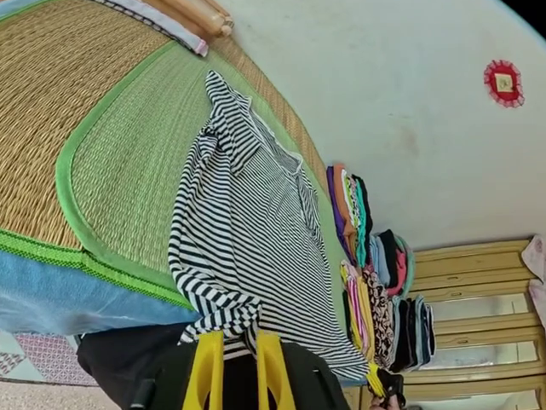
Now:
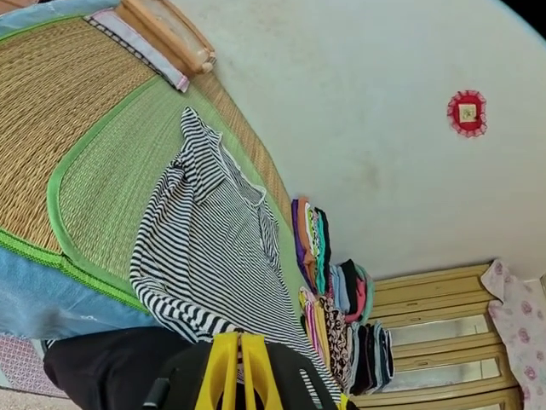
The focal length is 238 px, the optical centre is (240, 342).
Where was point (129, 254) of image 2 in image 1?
[166, 240]
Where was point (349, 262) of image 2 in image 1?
[388, 233]
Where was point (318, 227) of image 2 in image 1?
[357, 195]
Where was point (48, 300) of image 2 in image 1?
[73, 305]
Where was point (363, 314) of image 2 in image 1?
[403, 288]
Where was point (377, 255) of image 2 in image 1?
[418, 224]
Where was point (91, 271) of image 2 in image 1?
[121, 266]
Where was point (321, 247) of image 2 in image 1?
[362, 217]
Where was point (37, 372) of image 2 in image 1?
[71, 363]
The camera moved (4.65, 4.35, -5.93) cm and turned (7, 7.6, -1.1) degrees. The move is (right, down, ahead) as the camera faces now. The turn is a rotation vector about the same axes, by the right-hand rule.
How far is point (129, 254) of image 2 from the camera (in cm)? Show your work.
Same point in image 1: (166, 240)
Lens distortion: too large to triangulate
Depth ~ 39.4 cm
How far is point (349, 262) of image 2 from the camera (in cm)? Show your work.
Same point in image 1: (388, 233)
Lens distortion: too large to triangulate
Depth ~ 227.6 cm
